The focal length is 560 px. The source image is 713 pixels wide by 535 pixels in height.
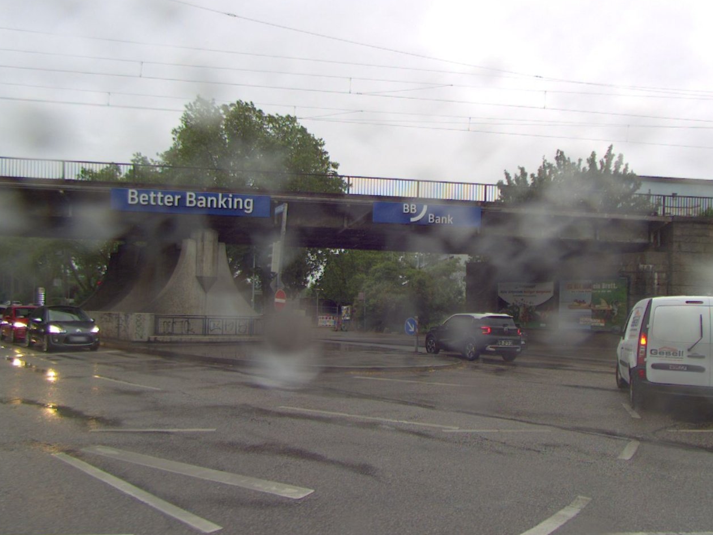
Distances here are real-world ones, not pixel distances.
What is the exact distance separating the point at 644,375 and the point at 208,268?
19.9 metres

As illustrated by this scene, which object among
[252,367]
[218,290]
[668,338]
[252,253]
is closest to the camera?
[668,338]

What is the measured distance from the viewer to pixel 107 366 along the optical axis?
1346 centimetres

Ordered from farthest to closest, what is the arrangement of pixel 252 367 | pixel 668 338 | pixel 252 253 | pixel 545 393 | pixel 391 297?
pixel 252 253
pixel 391 297
pixel 252 367
pixel 545 393
pixel 668 338

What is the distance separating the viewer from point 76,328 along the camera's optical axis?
1876 centimetres

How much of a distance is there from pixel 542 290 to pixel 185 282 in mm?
18991

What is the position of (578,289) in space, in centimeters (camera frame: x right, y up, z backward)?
(1170, -112, -2941)

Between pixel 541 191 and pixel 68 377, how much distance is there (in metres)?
39.4

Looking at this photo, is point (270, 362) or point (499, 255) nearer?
point (270, 362)

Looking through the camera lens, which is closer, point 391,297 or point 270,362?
point 270,362

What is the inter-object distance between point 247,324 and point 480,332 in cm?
1222

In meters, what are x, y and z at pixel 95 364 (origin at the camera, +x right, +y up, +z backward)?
(-6.44, -2.32, -13.66)

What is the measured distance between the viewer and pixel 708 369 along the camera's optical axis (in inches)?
315

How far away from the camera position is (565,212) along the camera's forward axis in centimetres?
2665

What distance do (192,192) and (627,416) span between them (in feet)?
66.0

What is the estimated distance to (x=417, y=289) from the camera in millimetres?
41167

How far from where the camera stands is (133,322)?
801 inches

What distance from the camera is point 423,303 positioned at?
41778 mm

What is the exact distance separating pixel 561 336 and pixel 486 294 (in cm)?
529

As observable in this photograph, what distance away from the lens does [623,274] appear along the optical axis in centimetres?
2776

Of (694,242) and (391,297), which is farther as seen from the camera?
(391,297)

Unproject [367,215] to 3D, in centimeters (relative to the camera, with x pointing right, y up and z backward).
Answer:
(52, 230, -2637)

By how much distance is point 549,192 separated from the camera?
45.0m
